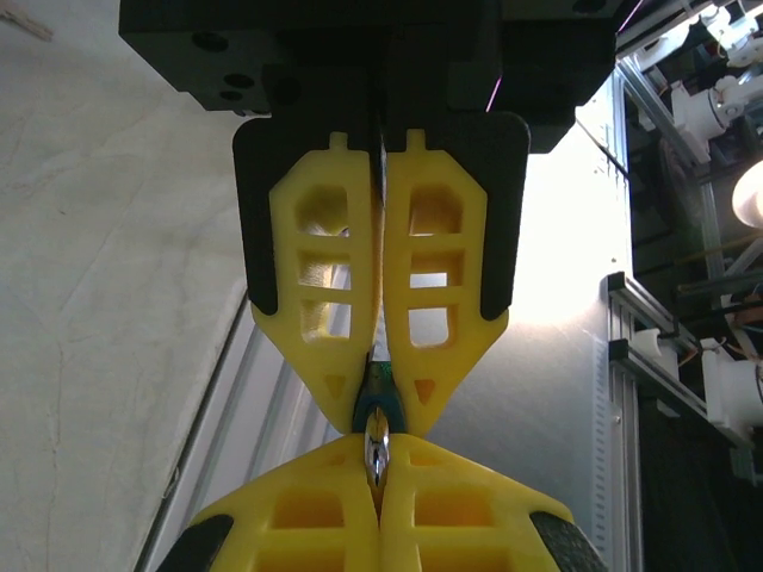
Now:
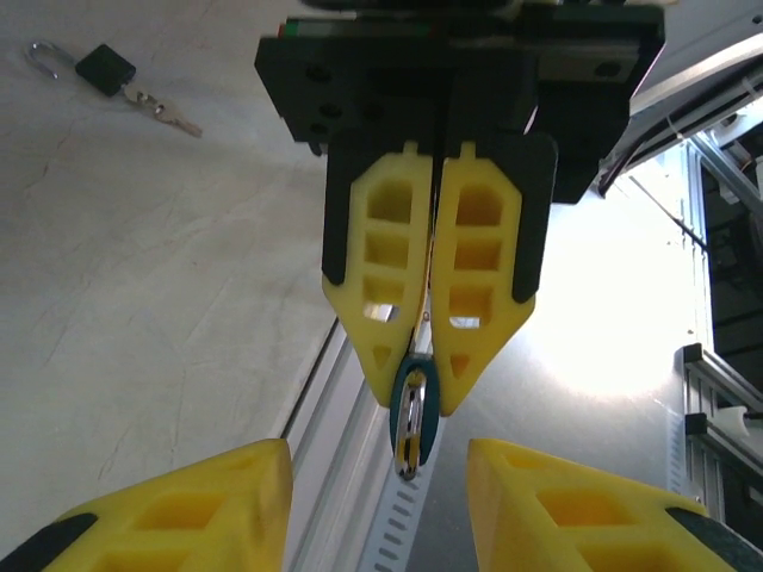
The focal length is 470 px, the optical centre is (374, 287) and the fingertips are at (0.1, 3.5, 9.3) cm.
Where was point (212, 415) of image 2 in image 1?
[105, 401]
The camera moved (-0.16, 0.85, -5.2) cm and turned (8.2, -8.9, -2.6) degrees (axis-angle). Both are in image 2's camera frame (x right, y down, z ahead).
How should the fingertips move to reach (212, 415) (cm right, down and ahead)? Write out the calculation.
In image 1: (105, 401)
Lens distortion: small
Corrected for the turn = (105, 401) rotated by (-8.2, 8.9, 2.6) degrees = (180, 453)
Disparity in y = 453 - 415 = 38 px
Pixels from centre = 453 - 287 = 166 px
Depth = (focal length · move down - pixels from centre · move ahead) / disparity = (470 · 0.85 - 166 · (-5.2)) / 38 = (399.5 - (-863.2)) / 38 = 1262.7 / 38 = 33.2 cm
Right of the camera = (x - centre x) · depth / focal length = (212 - 374) · 33.2 / 470 = -11.4 cm
Down from the camera = (y - centre y) · depth / focal length = (415 - 287) · 33.2 / 470 = 9.0 cm
Offset = (right, down, depth) - fingertips = (-11.4, 9.0, 33.2) - (0.1, 3.5, 9.3) = (-11.5, 5.5, 23.9) cm
If I closed now, would that point be between the fingertips? no
